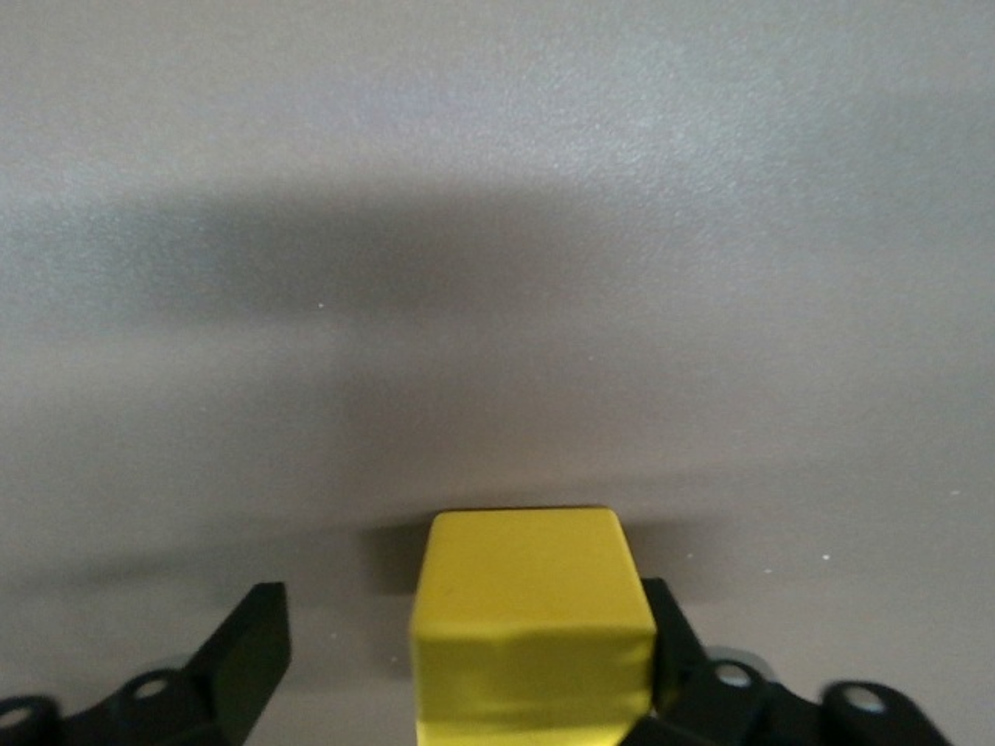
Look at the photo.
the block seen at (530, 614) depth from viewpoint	13.0 cm
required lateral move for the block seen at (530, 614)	right
